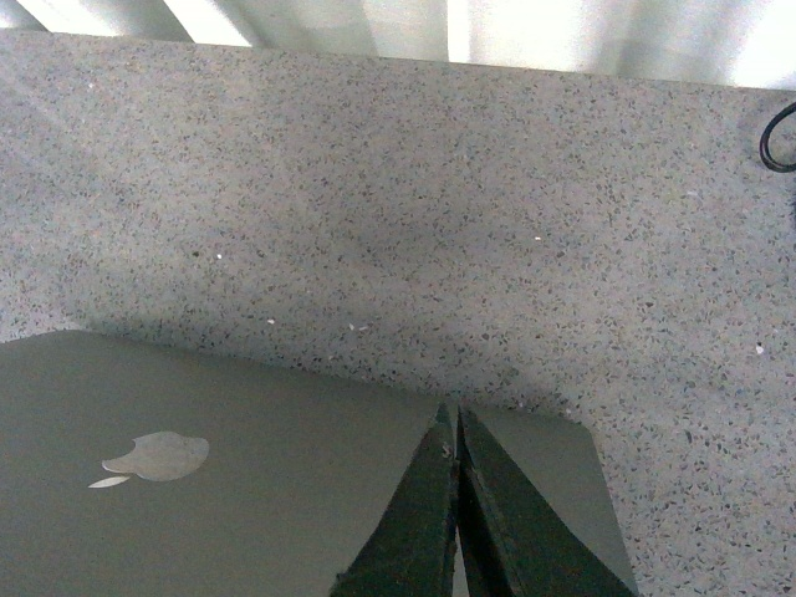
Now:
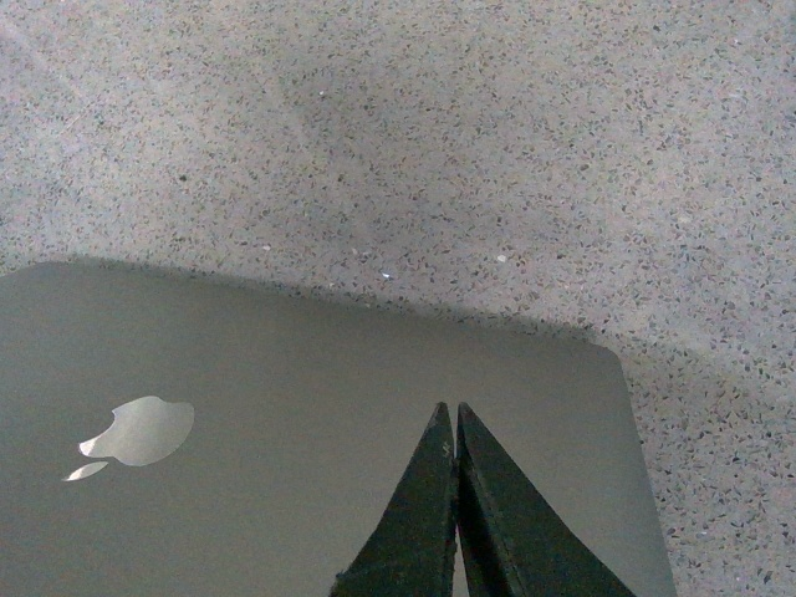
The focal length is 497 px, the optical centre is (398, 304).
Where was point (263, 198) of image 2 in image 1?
[269, 274]
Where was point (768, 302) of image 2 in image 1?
[724, 382]
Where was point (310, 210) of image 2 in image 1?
[312, 287]
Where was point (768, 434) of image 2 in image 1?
[726, 505]
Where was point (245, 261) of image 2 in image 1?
[251, 333]
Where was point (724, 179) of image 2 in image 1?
[684, 269]
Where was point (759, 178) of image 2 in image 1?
[714, 268]
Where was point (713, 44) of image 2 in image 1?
[672, 146]
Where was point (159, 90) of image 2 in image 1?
[176, 171]
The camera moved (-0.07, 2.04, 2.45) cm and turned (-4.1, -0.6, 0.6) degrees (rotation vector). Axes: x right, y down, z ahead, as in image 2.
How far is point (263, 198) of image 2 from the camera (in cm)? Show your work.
Same point in image 1: (269, 274)
Lens distortion: small
Corrected for the turn = (269, 274) rotated by (4.1, 0.6, -0.6) degrees = (273, 240)
Shift in y = 240 - 198 = 42 px
Pixels from centre = 240 - 304 = -64 px
Depth = (focal length * move down - pixels from centre * move ahead) / shift = (497 * 2.04 - (-64) * 2.45) / 42 = (1013.88 - (-156.8)) / 42 = 1170.68 / 42 = 27.9 cm
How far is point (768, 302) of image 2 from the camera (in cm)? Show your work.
Same point in image 1: (724, 382)
Lens distortion: small
Corrected for the turn = (724, 382) rotated by (4.1, 0.6, -0.6) degrees = (729, 343)
Shift in y = 343 - 302 = 41 px
Pixels from centre = 343 - 304 = 39 px
Depth = (focal length * move down - pixels from centre * move ahead) / shift = (497 * 2.04 - 39 * 2.45) / 41 = (1013.88 - 95.55) / 41 = 918.33 / 41 = 22.4 cm
